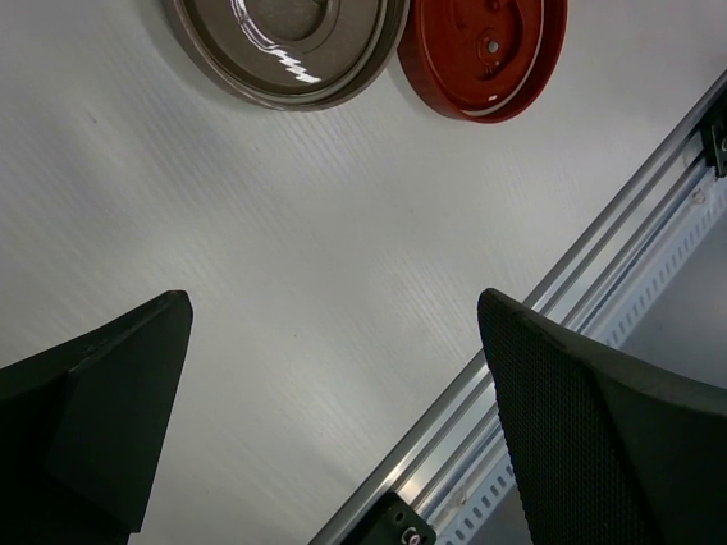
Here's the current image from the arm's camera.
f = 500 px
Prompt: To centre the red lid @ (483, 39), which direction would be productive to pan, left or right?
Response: right

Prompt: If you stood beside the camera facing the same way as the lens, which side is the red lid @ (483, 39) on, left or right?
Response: right

